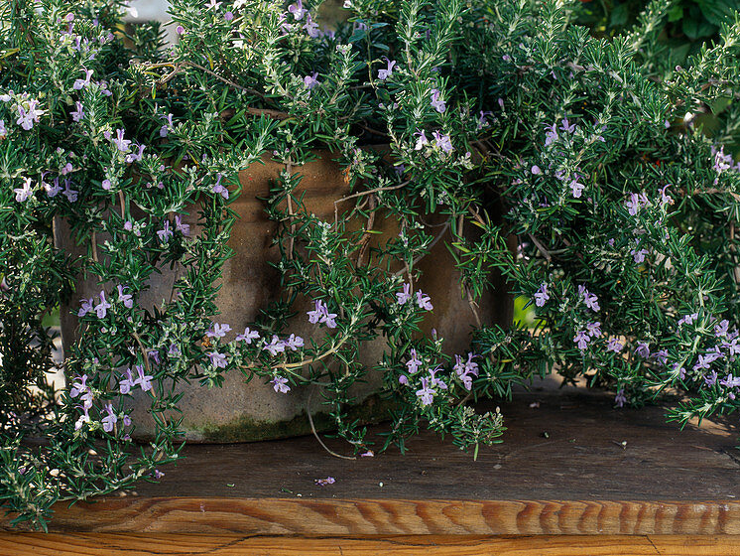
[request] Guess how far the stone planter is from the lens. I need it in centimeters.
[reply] 105.5 centimeters.
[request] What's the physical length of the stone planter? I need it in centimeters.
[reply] 33.0 centimeters.
